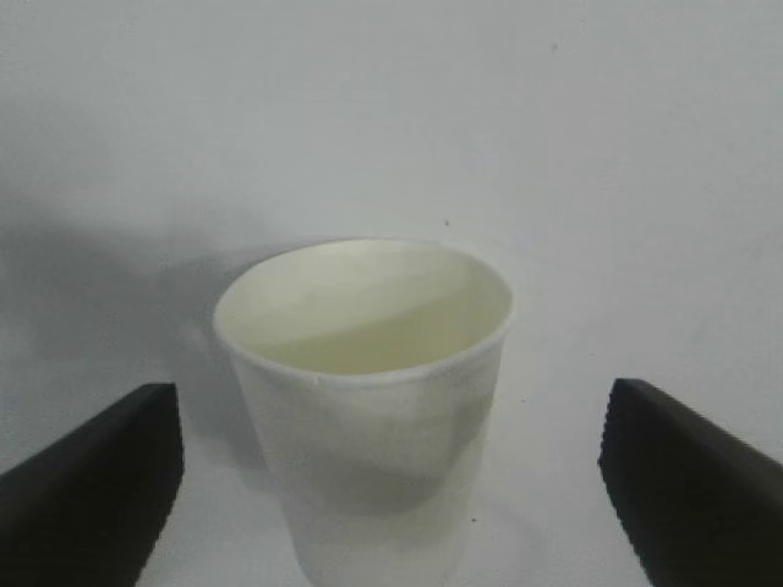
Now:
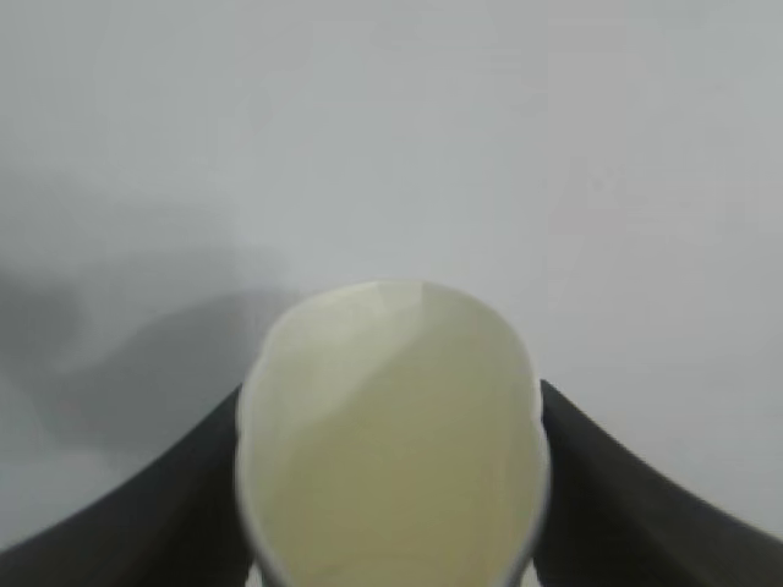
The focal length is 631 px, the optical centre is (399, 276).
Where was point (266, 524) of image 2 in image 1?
moved
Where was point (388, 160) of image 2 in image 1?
[309, 37]
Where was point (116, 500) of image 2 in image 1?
on the gripper
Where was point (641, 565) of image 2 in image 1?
on the gripper
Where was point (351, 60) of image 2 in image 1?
out of view
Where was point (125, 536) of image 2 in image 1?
on the gripper
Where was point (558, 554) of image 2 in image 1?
on the gripper
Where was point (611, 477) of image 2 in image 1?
on the gripper
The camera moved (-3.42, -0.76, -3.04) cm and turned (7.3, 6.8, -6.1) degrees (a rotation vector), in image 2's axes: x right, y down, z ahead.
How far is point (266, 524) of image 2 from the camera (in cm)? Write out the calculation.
Match in image 1: it moved, so can't triangulate
Depth ~ 11.5 cm
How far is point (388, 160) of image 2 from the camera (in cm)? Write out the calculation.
Match in image 1: (309, 37)
Lens distortion: small
Without the rotation = (309, 37) rotated by (-7.3, -6.8, 6.1) degrees = (258, 109)
Disparity in x = 258 - 388 = -130 px
Pixels from centre = 258 - 399 = -141 px
Depth = (focal length * move right - pixels from centre * move ahead) / disparity = (631 * (-3.42) - (-141) * (-3.04)) / (-130) = (-2158.02 - 428.64) / (-130) = -2586.66 / (-130) = 19.9 cm
